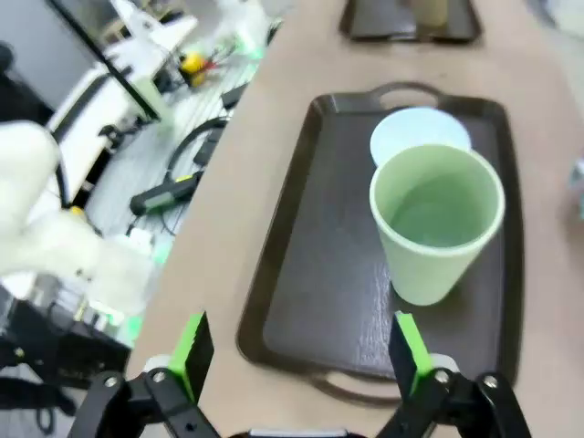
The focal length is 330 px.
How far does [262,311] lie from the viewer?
353 millimetres

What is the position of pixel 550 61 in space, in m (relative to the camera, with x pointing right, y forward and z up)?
(0.463, 0.418, 0.300)

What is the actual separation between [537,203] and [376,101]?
10.40 inches

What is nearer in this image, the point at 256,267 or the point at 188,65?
the point at 256,267

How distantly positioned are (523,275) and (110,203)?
0.88 m

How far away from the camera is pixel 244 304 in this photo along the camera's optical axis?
1.236ft

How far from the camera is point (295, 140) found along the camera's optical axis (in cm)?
48.0

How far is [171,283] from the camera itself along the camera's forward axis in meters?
0.42

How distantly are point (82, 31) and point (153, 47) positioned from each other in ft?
2.10

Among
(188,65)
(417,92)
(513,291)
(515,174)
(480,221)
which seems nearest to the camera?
(480,221)

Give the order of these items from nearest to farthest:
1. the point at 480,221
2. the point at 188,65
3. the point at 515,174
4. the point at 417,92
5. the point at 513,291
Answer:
the point at 480,221
the point at 513,291
the point at 515,174
the point at 417,92
the point at 188,65

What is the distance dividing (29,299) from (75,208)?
27.8cm

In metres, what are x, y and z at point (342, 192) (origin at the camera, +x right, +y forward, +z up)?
(0.057, 0.404, 0.041)

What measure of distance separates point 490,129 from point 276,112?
335mm

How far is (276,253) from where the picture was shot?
0.38m

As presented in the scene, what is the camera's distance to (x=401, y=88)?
43.0 cm

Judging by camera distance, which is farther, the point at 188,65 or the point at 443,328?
the point at 188,65

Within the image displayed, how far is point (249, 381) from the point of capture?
32.7cm

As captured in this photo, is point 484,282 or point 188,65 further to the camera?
point 188,65

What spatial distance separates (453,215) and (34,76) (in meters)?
3.54

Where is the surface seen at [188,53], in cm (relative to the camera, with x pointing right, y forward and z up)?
(-35.2, 94.1, 56.4)

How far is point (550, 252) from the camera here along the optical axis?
29.6 cm

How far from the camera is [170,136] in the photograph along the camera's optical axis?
830 mm
